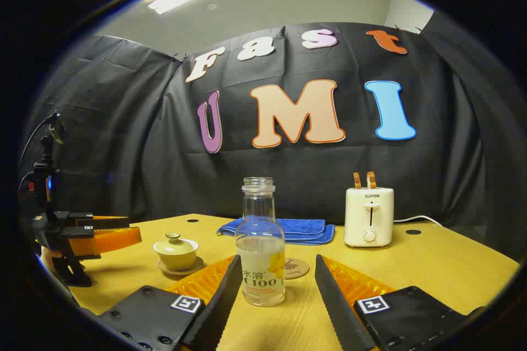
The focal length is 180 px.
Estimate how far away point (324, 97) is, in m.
0.59
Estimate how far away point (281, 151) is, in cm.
66.2
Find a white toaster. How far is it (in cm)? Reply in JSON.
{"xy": [369, 216], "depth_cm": 35.7}
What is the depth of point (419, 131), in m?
0.48
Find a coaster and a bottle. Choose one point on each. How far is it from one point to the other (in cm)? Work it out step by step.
Coaster: pixel (297, 268), depth ≈ 29.7 cm
Bottle: pixel (260, 245), depth ≈ 16.9 cm
Offset across the image ≈ 12.1 cm
Depth offset = 29.7 − 16.9 = 12.8 cm
Distance = √(offset across the image² + depth offset²) = √(12.1² + 12.8²) = 17.6 cm
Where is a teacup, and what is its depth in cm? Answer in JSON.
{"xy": [175, 251], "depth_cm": 24.0}
